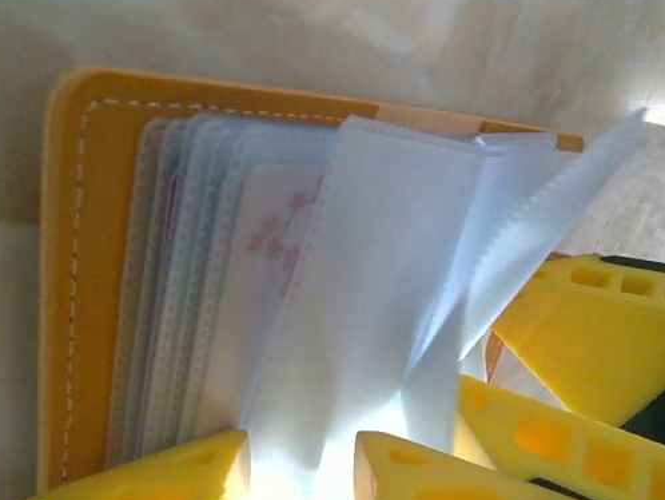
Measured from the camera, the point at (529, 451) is 11.0 cm away.
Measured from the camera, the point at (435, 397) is 12.0 cm away.
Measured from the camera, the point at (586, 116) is 18.8 cm away.
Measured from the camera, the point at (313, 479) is 11.6 cm away.
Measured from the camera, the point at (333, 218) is 9.1 cm away.
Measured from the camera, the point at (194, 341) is 8.0 cm away.
